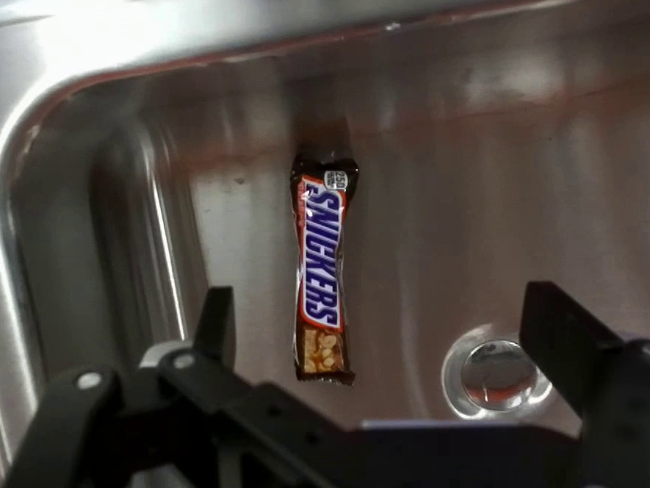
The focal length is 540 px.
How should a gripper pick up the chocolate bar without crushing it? Close the fingers gently across its narrow sides near the middle.
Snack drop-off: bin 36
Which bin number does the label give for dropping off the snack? bin 36
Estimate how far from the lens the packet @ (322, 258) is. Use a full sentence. Looking through the camera, the packet @ (322, 258) is about 0.300 metres away.
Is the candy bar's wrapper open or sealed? The wrapper looks sealed.
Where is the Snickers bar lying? in the metal sink
